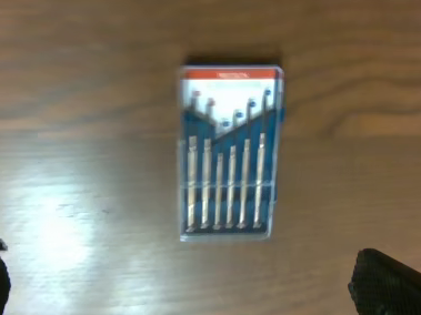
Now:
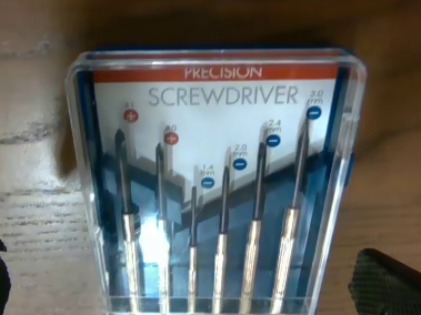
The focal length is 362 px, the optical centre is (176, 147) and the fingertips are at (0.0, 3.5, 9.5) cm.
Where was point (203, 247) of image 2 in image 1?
[225, 152]
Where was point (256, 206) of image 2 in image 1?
[247, 133]
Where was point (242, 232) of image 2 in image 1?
[241, 145]
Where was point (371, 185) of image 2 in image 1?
[294, 127]
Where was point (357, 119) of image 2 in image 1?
[283, 95]
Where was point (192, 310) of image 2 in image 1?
[219, 184]
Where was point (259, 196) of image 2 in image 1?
[248, 129]
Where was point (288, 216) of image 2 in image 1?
[261, 137]
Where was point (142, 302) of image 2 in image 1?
[197, 180]
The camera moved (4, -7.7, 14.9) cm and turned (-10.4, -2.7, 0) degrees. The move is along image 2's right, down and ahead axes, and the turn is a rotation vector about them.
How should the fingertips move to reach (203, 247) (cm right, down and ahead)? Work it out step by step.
Match in image 1: (225, 152)
Lens distortion: small
With the camera's turn undone = (225, 152) rotated by (10.4, 2.7, 0) degrees = (243, 85)
Disparity in y = 85 - 247 = -162 px
Pixels from centre = 85 - 147 = -62 px
Depth = (focal length × move down - pixels from centre × move ahead) / disparity = (362 × (-7.7) - (-62) × 14.9) / (-162) = (-2787.4 - (-923.8)) / (-162) = -1863.6 / (-162) = 11.5 cm
Right of the camera = (x - centre x) × depth / focal length = (203 - 176) × 11.5 / 362 = 0.9 cm
Down from the camera = (y - centre y) × depth / focal length = (247 - 147) × 11.5 / 362 = 3.2 cm
From the fingertips = (right, down, depth) - fingertips = (0.9, 3.2, 11.5) - (0.0, 3.5, 9.5) = (0.9, -0.3, 2.0) cm
If I closed now, would that point be between the fingertips? no
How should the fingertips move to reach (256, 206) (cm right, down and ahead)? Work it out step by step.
Match in image 1: (247, 133)
Lens distortion: small
With the camera's turn undone = (247, 133) rotated by (10.4, 2.7, 0) degrees = (267, 65)
Disparity in y = 65 - 206 = -141 px
Pixels from centre = 65 - 147 = -82 px
Depth = (focal length × move down - pixels from centre × move ahead) / disparity = (362 × (-7.7) - (-82) × 14.9) / (-141) = (-2787.4 - (-1221.8)) / (-141) = -1565.6 / (-141) = 11.1 cm
Right of the camera = (x - centre x) × depth / focal length = (256 - 176) × 11.1 / 362 = 2.5 cm
Down from the camera = (y - centre y) × depth / focal length = (206 - 147) × 11.1 / 362 = 1.8 cm
From the fingertips = (right, down, depth) - fingertips = (2.5, 1.8, 11.1) - (0.0, 3.5, 9.5) = (2.5, -1.7, 1.6) cm
If I closed now, would that point be between the fingertips? no
